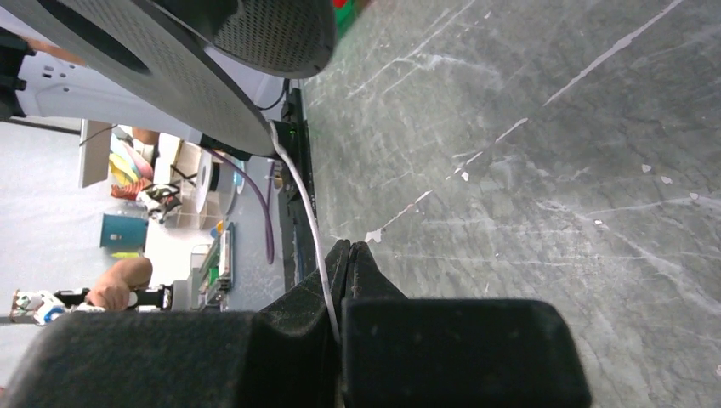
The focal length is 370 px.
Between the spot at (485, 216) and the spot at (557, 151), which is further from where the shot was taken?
The spot at (485, 216).

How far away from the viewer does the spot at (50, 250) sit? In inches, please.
96.7 inches.

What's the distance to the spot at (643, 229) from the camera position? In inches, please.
7.2 inches.

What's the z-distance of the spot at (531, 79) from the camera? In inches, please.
9.8 inches.

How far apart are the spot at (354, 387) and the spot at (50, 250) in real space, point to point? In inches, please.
127.7 inches.

